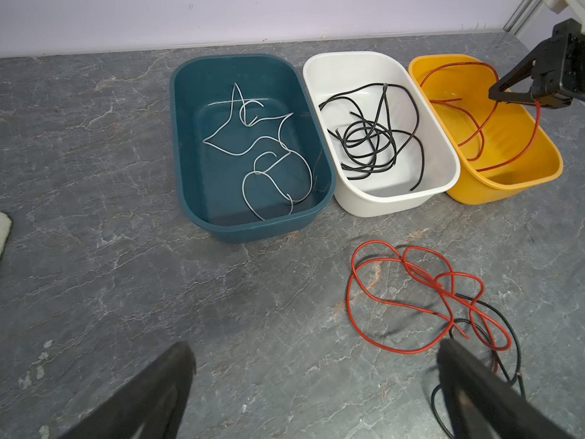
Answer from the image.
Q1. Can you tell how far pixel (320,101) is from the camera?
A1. Around 40.5 centimetres.

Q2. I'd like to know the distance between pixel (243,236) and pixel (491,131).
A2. approx 44.4 centimetres

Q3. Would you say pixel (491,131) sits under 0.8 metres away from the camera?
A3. yes

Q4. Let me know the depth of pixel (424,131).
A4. The camera is 33.8 centimetres from pixel (424,131).

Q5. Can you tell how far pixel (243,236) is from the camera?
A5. 26.8 centimetres or so.

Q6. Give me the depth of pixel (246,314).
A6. Depth: 27.0 centimetres.

